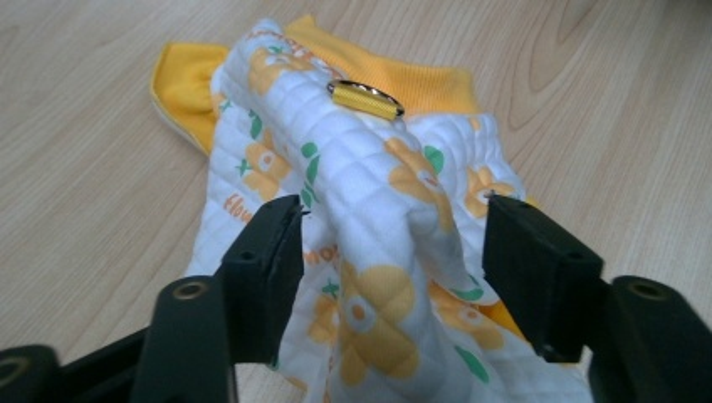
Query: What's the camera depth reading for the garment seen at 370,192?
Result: roughly 2.9 inches
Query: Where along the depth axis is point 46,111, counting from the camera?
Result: roughly 7.6 inches
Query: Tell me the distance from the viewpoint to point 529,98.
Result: roughly 7.9 inches
